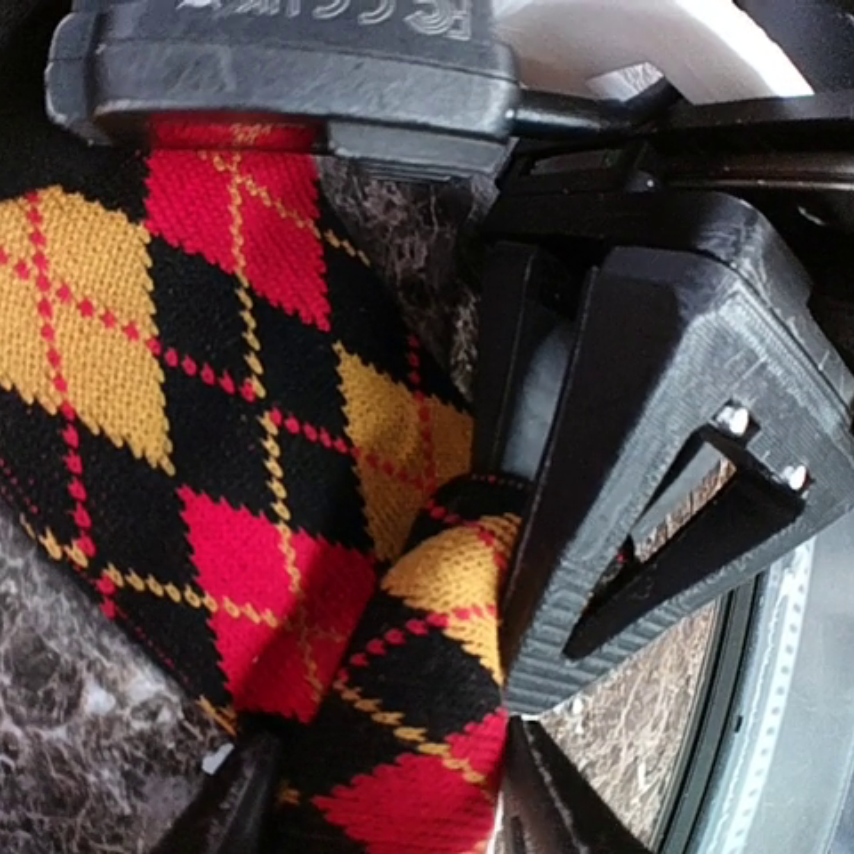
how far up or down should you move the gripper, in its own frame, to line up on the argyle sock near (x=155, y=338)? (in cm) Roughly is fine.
up: 6 centimetres
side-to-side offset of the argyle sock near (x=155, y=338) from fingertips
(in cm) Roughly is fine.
left: 4 centimetres
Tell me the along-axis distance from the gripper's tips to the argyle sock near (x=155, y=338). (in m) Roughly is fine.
around 0.02 metres
